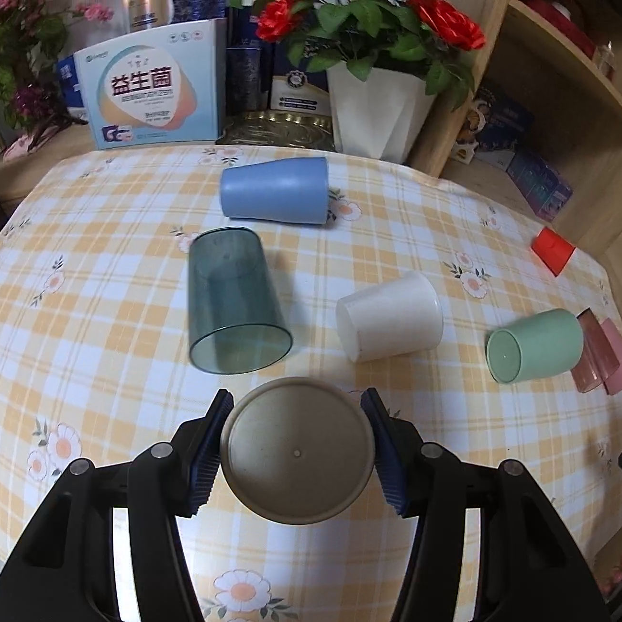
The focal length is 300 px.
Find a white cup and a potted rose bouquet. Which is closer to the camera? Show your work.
White cup: pixel (392, 318), depth ≈ 19.9 cm
Potted rose bouquet: pixel (399, 83), depth ≈ 26.4 cm
Comparison: 19.9 < 26.4
Closer to the camera: white cup
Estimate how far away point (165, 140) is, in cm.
44.1
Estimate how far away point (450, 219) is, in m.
0.36
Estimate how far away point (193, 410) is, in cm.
20.1
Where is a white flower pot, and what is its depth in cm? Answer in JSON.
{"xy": [378, 115], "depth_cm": 32.6}
